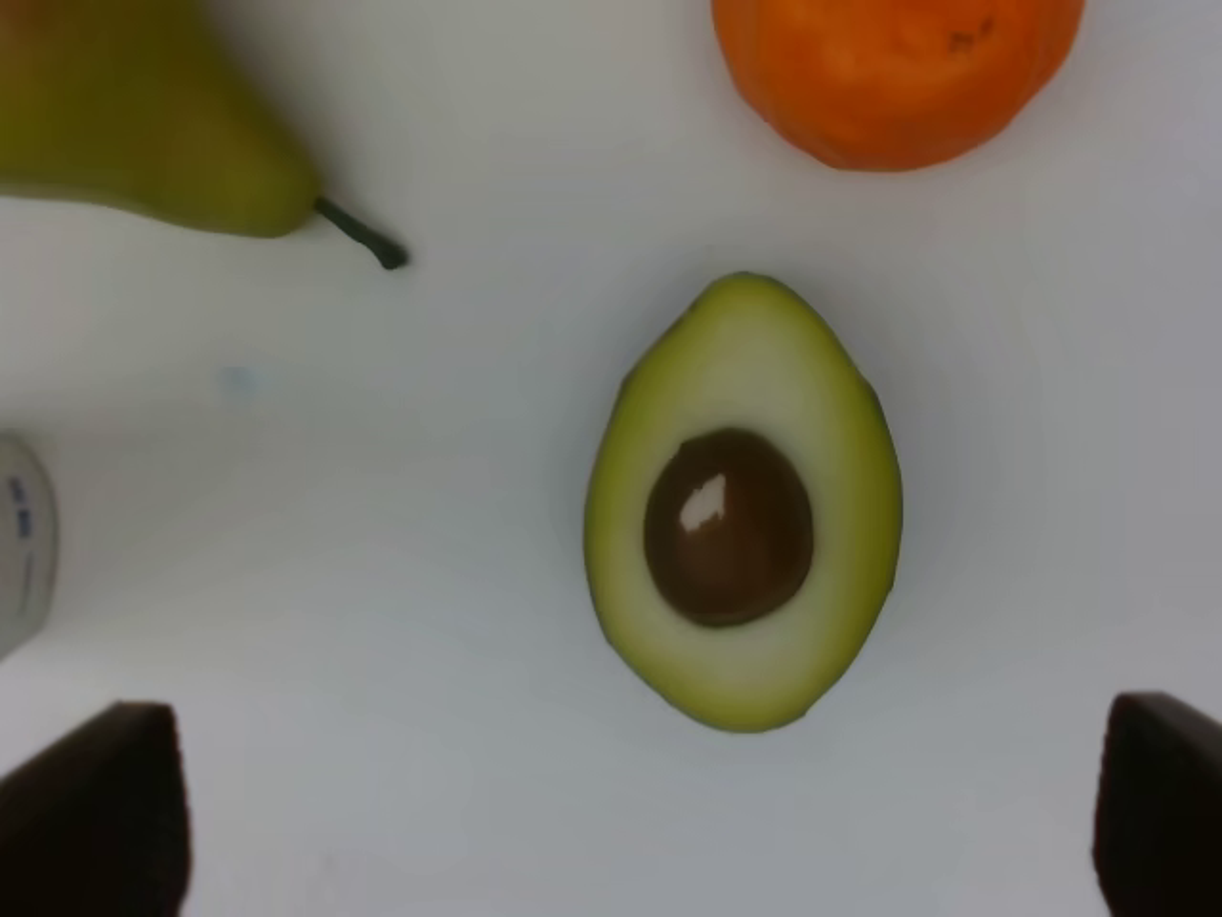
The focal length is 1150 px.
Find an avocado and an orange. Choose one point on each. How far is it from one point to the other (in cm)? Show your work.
Avocado: at (743, 501), depth ≈ 22.7 cm
Orange: at (898, 67), depth ≈ 22.1 cm
Difference in the image plane ≈ 8.7 cm
Depth difference = 22.7 - 22.1 = 0.6 cm
Straight-line distance = sqrt(difference in the image plane^2 + depth difference^2) = sqrt(8.7^2 + 0.6^2) = 8.7 cm
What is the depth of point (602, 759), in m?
0.276
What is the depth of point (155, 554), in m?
0.279
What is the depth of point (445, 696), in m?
0.277
